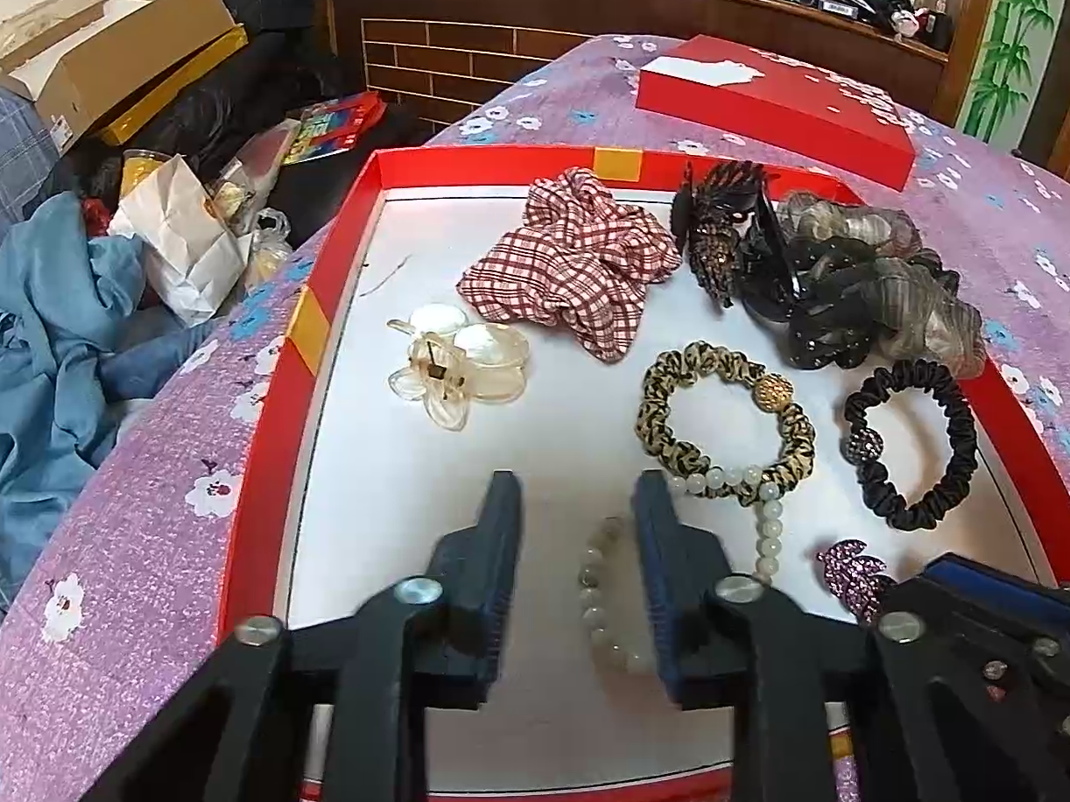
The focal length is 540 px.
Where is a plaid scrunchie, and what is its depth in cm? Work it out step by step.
Location: (576, 263)
Edge pixels: (515, 228), (641, 318)
Size in the image = √((641 - 515)² + (318 - 228)²) = 155 px
Physical size ≈ 5.4 cm
Depth = focal length × physical size / size in the image = 540 × 5.4 / 155 = 18.8 cm
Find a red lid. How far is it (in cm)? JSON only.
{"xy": [777, 105], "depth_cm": 37.1}
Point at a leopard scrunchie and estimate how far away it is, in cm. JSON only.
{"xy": [725, 411], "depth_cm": 17.8}
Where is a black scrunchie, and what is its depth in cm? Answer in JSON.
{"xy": [918, 455], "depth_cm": 17.5}
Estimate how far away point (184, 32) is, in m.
0.59
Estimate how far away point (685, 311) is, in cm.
21.4
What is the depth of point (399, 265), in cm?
22.4
